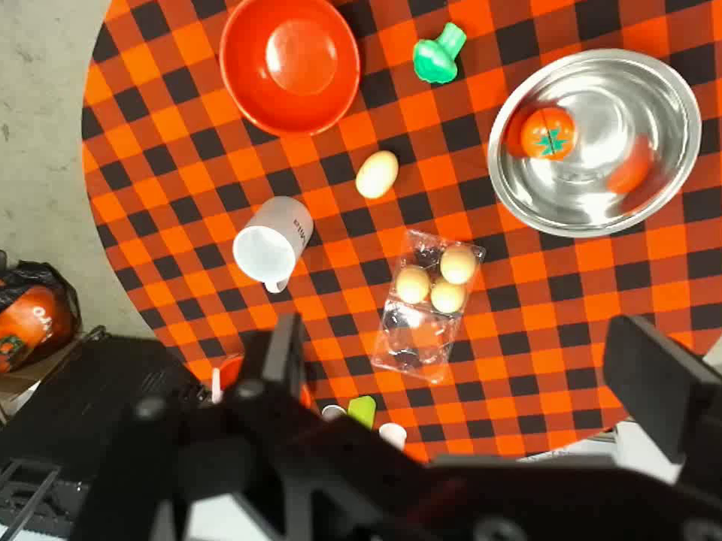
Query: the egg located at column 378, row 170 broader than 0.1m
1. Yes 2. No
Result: 2
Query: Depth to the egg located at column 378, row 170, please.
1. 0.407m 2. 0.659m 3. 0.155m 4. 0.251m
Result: 2
